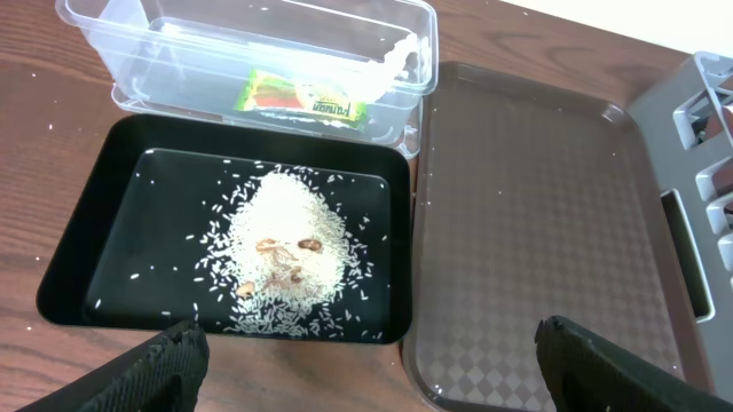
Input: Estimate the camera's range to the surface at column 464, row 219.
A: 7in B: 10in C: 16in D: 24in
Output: C
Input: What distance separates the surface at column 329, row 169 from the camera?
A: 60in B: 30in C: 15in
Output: C
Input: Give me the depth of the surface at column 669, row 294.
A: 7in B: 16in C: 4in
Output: B
